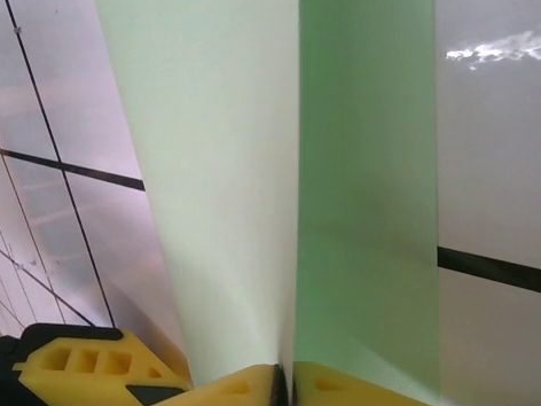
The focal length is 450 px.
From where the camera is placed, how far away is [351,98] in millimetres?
79

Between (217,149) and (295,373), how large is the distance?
5.6 cm

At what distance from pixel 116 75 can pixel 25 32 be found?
0.070 m

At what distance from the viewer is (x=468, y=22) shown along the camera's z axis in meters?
0.062

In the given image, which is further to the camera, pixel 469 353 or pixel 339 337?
pixel 339 337

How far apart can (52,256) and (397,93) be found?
0.846ft

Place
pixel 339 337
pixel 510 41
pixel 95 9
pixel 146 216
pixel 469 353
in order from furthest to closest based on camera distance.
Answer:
pixel 146 216 → pixel 95 9 → pixel 339 337 → pixel 469 353 → pixel 510 41

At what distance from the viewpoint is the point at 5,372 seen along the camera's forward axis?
16.5 cm

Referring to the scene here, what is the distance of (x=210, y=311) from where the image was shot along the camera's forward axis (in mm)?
145

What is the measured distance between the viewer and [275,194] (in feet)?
0.329

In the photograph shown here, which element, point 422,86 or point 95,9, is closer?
point 422,86

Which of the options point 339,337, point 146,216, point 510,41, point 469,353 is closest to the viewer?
point 510,41

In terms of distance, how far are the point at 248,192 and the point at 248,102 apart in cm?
2.2

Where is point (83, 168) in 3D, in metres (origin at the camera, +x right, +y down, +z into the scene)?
(-0.076, -0.014, 0.184)

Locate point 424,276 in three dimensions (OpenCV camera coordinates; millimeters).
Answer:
(28, 13, 82)

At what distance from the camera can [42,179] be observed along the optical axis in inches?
9.06

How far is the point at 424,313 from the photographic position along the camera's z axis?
3.33 inches

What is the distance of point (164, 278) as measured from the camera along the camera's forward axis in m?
0.165

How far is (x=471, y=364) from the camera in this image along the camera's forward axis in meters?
0.081

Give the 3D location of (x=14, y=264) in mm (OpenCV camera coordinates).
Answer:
(-215, 52, 378)

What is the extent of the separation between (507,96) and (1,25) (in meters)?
0.207

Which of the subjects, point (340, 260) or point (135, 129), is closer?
point (340, 260)
